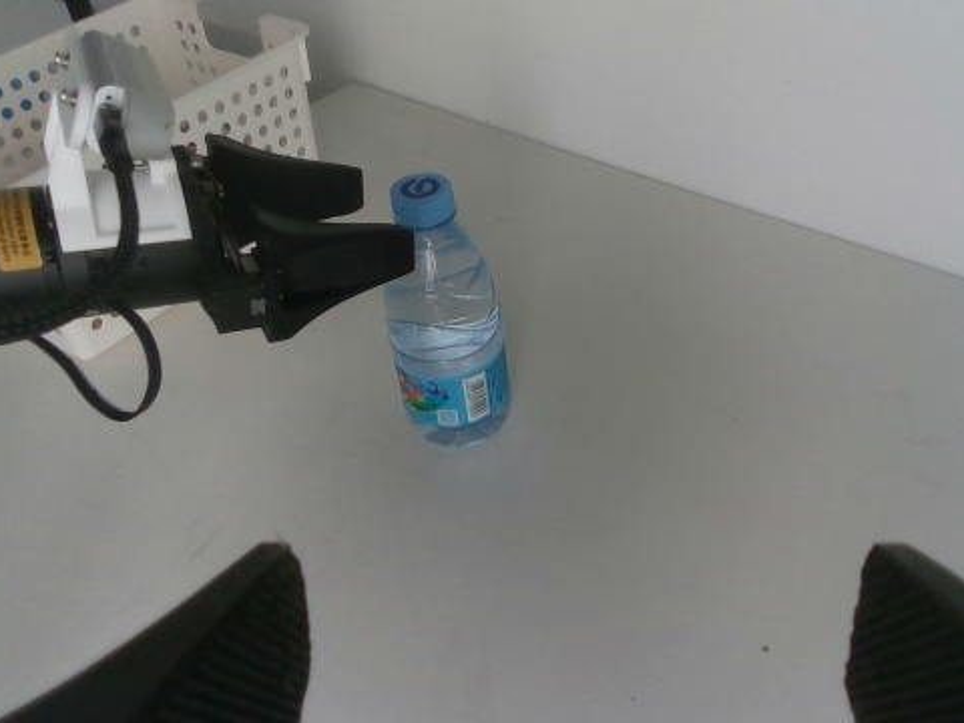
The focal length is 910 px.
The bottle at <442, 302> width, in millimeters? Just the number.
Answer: 58
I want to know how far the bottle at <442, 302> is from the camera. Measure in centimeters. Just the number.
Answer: 46.8
